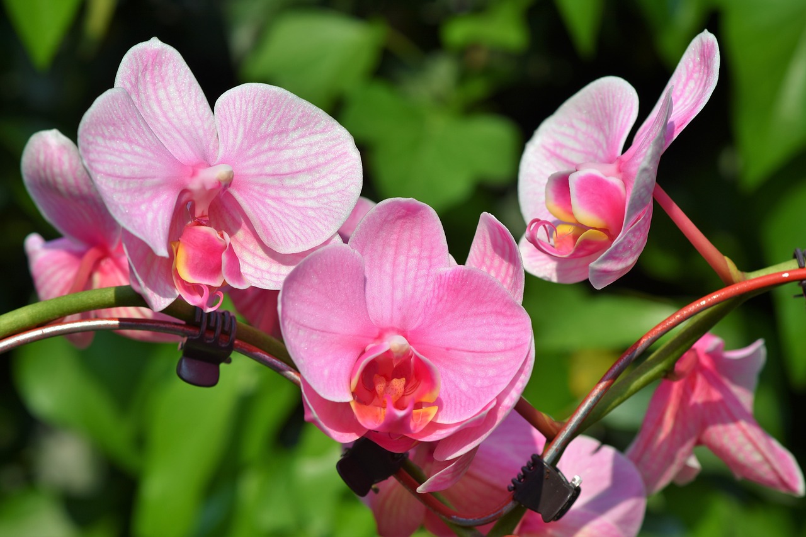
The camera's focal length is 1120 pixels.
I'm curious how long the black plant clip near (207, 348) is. 2.1 cm
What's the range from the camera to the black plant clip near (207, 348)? 30.2 cm
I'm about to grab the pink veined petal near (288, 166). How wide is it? 5.0 cm
